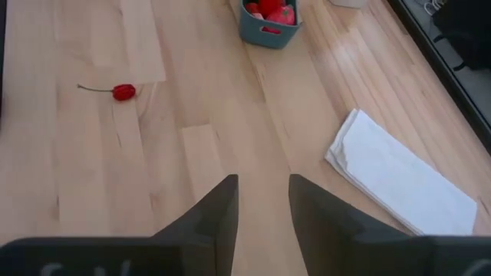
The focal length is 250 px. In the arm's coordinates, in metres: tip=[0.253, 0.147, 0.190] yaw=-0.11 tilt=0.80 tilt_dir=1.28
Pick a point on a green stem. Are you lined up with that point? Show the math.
Green stem: at (79, 85)
Going straight down, the gripper lands at: (219, 226)
Gap right in the image ≈ -0.195 m
Gap up in the image ≈ 0.172 m
Image right, in the arm's axes = (cos(yaw), sin(yaw)) = (cos(-0.11), sin(-0.11)) = (0.994, -0.110)
Image up, in the arm's axes = (-sin(yaw), cos(yaw)) = (0.110, 0.994)
Move = gap right * image right + gap up * image up = -0.195 * (0.994, -0.110) + 0.172 * (0.110, 0.994) = (-0.175, 0.192) m
Goal = tip + move = (0.253, 0.147) + (-0.175, 0.192) = (0.078, 0.339) m
Length of the move = sqrt((-0.175)^2 + 0.192^2) = 0.260 m
Lined up (within 0.02 m)? 0.260 >= 0.02, so no
